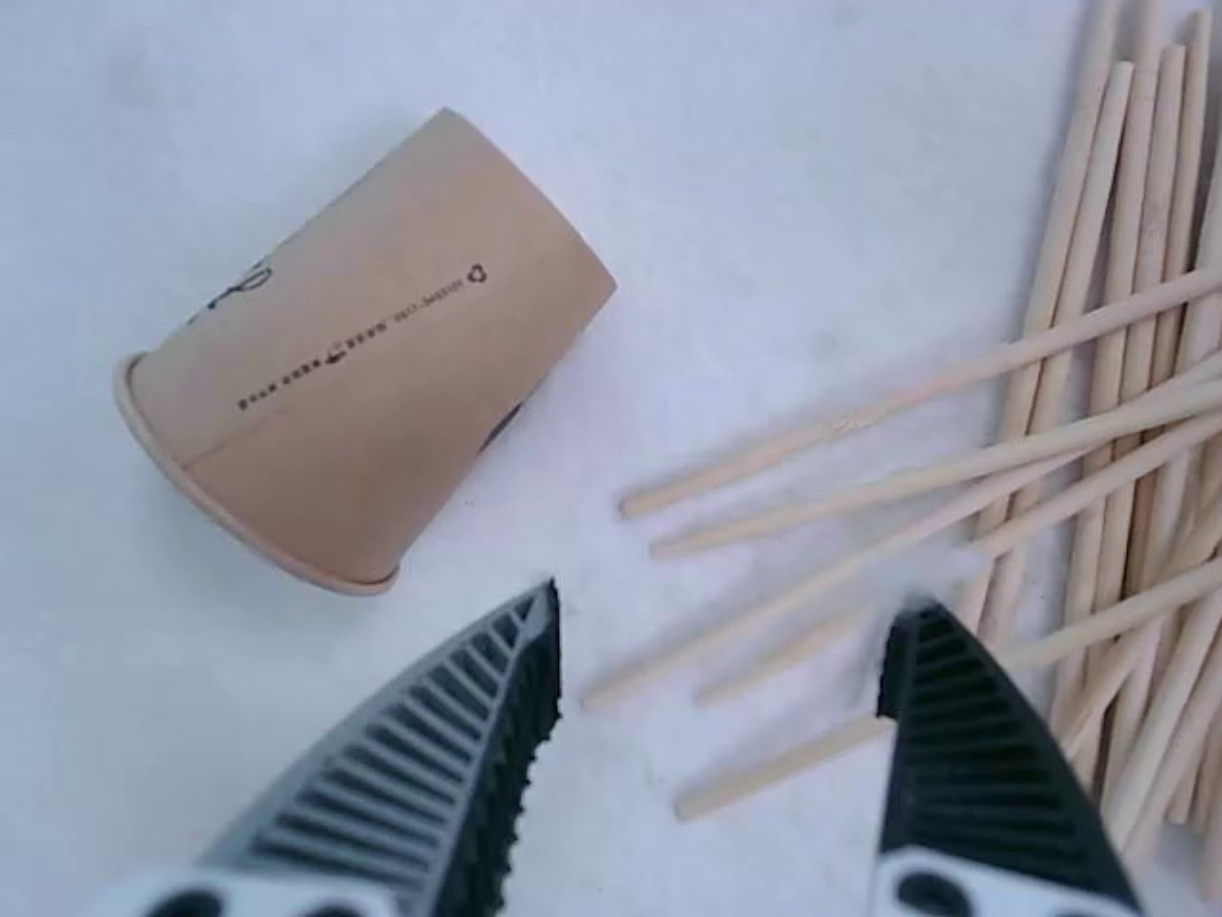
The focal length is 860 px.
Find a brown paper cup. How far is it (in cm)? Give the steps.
Position in the image: (325, 402)
Edges: (214, 516), (538, 192)
Apparent span = √((538 - 214)² + (516 - 192)²) = 458 px
True span ≈ 8.3 cm
Distance = focal length · true span / apparent span = 860 · 8.3 / 458 = 15.6 cm
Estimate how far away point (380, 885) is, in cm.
7.8
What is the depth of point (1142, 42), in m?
0.182
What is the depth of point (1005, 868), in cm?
7.9
